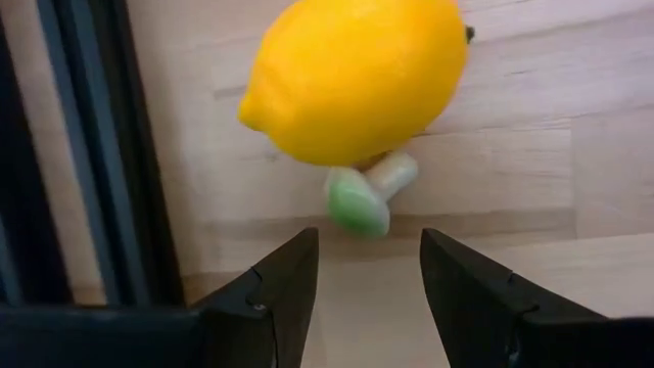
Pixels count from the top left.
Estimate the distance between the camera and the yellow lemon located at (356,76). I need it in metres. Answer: 0.079
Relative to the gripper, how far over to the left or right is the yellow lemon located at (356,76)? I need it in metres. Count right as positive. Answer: -0.004
